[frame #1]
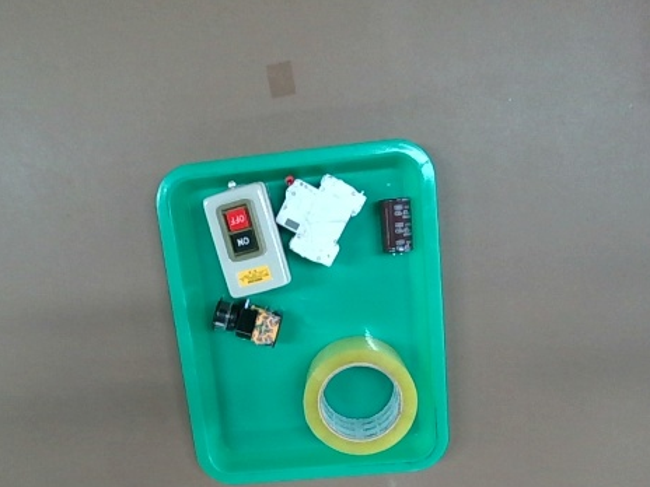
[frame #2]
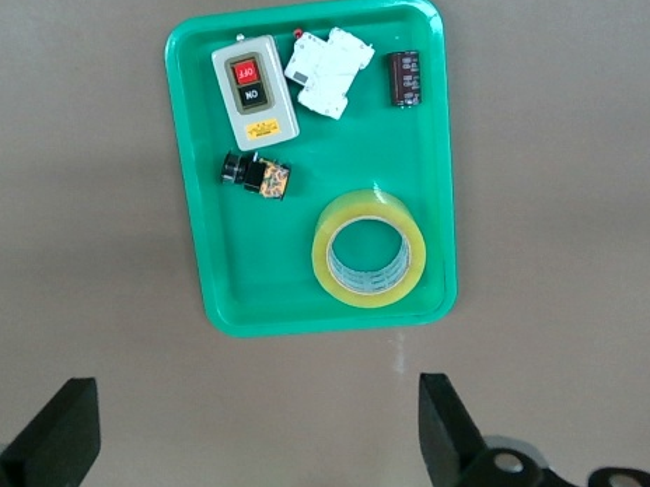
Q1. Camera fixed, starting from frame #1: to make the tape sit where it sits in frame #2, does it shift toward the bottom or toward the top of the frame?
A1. toward the top

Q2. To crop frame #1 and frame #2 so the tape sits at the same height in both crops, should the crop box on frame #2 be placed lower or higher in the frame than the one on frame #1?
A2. higher

